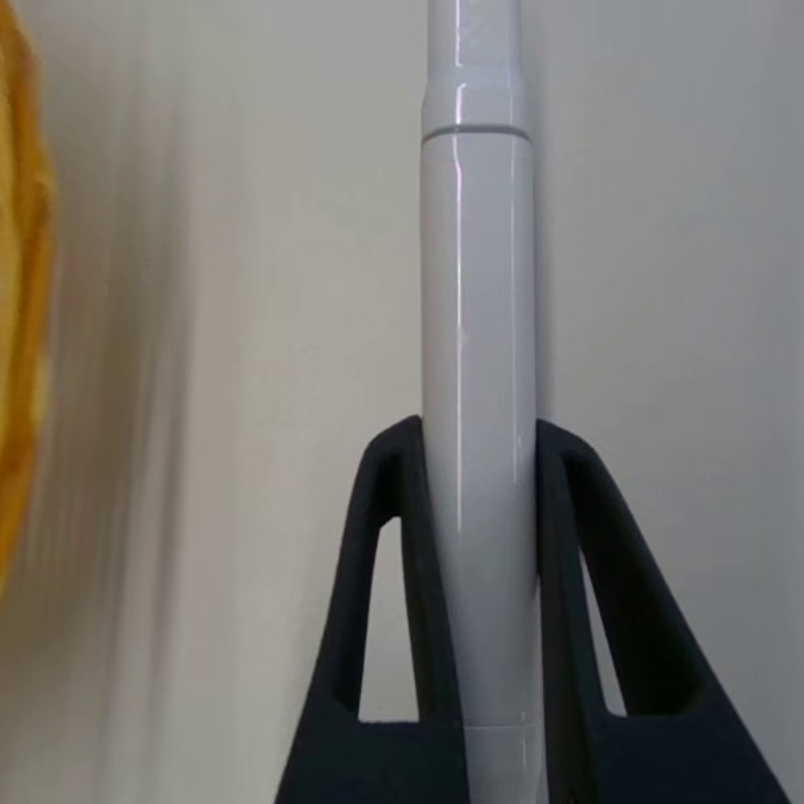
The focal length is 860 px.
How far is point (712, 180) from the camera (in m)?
0.160
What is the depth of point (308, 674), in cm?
16.0
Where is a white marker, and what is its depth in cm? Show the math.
Location: (479, 398)
Edges: (424, 432), (536, 429)
Size in the image = √((536 - 424)² + (432 - 429)²) = 112 px
Real size ≈ 1.6 cm
Distance = focal length × real size / size in the image = 860 × 1.6 / 112 = 12.3 cm
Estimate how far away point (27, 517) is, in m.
0.168
